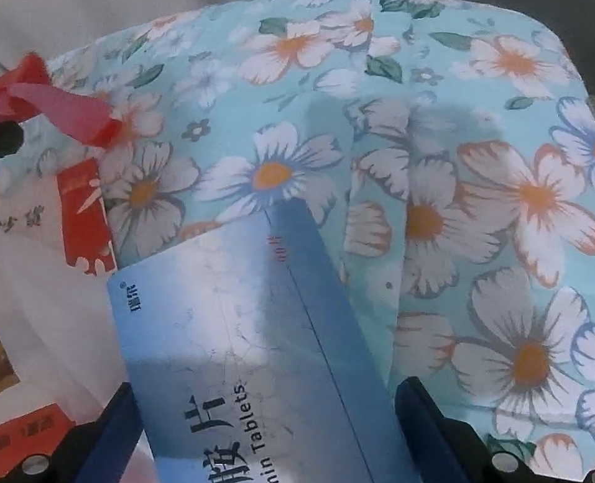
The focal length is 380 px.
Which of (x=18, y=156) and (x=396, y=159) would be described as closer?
(x=396, y=159)

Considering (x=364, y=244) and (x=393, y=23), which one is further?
(x=393, y=23)

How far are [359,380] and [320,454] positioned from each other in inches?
0.86

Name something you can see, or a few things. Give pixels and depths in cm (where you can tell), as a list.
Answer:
- printed sack [22, 275]
- blue tablet box [271, 406]: 9.1 cm

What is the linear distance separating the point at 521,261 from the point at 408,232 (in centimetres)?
4.9

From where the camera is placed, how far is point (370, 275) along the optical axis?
137mm

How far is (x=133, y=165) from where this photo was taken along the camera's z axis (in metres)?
0.189

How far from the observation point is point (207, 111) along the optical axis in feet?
0.634

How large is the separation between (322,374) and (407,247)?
0.067 meters

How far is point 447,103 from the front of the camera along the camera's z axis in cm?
17.4

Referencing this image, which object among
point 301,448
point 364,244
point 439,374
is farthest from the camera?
point 364,244

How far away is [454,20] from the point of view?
0.212m

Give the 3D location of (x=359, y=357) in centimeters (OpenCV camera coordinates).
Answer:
(1.7, 3.0, 9.8)

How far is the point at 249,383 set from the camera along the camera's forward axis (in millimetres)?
93

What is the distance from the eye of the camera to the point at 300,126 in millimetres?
172

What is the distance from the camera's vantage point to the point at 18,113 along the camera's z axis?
0.147 metres

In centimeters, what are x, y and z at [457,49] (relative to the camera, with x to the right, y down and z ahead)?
(9.6, -11.6, 19.5)

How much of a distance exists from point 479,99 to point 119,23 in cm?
113.8
